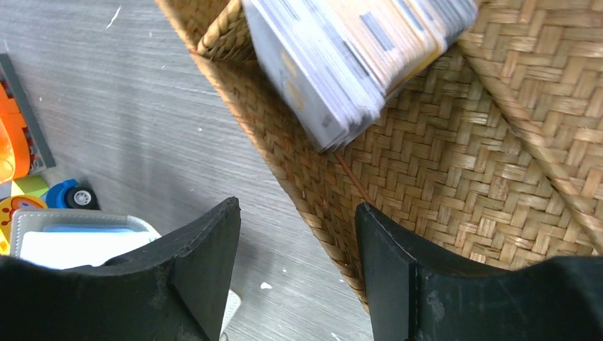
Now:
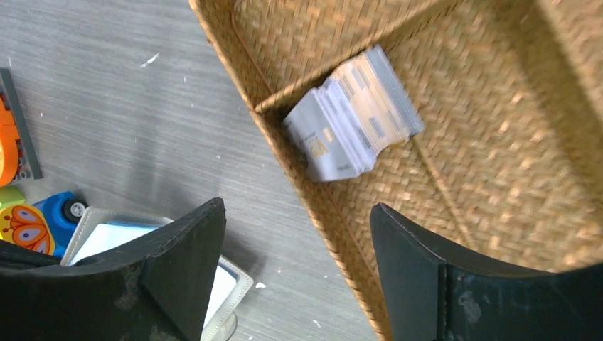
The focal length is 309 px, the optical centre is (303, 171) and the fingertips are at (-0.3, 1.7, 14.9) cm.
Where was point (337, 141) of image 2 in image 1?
[301, 73]
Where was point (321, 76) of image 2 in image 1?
out of view
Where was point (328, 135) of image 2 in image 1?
[290, 67]
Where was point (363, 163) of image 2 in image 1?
[355, 109]
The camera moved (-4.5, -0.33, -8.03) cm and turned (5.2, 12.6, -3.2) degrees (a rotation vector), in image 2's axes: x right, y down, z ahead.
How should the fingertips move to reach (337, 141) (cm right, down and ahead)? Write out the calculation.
Same point in image 1: (301, 73)
Lens distortion: small
Corrected for the turn = (301, 73) rotated by (-5.2, -12.6, 3.2) degrees = (237, 99)
Shift in x = 237 - 337 = -100 px
Pixels from centre = 237 - 303 = -66 px
Depth = (focal length * move right - pixels from centre * move ahead) / shift = (309 * (-4.5) - (-66) * (-8.03)) / (-100) = (-1390.5 - 529.98) / (-100) = -1920.48 / (-100) = 19.2 cm
Right of the camera = (x - centre x) * depth / focal length = (337 - 303) * 19.2 / 309 = 2.1 cm
Down from the camera = (y - centre y) * depth / focal length = (141 - 171) * 19.2 / 309 = -1.9 cm
From the fingertips = (right, down, depth) - fingertips = (2.1, -1.9, 19.2) - (-0.3, 1.7, 14.9) = (2.4, -3.6, 4.3) cm
Would closing now pinch that exact spot? no
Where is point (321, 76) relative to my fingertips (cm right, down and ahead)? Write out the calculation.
Same point in image 1: out of view, so can't triangulate
Depth ~ 19.8 cm
Right of the camera = (x - centre x) * depth / focal length = (321 - 303) * 19.8 / 309 = 1.2 cm
Down from the camera = (y - centre y) * depth / focal length = (76 - 171) * 19.8 / 309 = -6.1 cm
From the fingertips = (right, down, depth) - fingertips = (1.2, -6.1, 19.8) - (-0.3, 1.7, 14.9) = (1.5, -7.8, 4.9) cm
Would closing now pinch that exact spot? no
